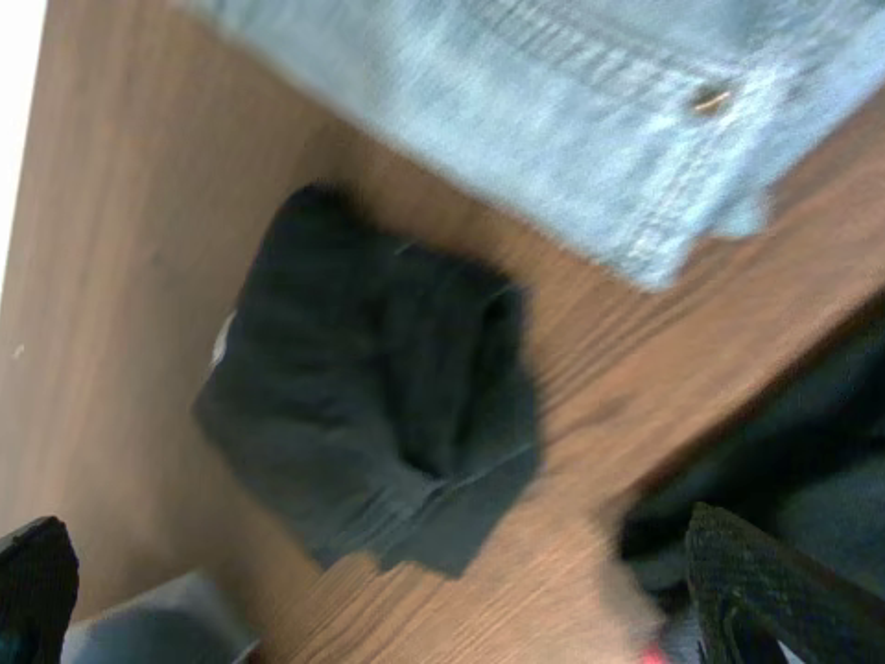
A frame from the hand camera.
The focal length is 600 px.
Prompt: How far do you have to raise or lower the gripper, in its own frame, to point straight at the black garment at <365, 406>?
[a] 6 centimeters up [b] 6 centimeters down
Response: [b]

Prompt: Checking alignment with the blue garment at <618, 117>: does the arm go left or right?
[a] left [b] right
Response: [b]

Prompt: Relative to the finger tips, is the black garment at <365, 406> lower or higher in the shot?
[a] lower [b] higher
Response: [b]

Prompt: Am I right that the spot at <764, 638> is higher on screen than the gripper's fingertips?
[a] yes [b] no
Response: [b]

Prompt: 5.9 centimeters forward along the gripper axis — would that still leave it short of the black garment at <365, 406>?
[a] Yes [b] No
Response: [a]

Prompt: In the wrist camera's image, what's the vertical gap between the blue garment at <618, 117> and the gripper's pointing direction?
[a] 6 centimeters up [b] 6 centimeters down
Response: [a]

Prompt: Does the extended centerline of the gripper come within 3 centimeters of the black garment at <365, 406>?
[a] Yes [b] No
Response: [b]

